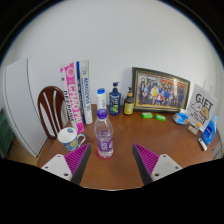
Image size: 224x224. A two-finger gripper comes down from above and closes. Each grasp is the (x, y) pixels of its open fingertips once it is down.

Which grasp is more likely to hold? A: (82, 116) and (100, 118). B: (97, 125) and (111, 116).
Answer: B

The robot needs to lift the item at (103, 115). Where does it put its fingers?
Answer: [[91, 120], [112, 121]]

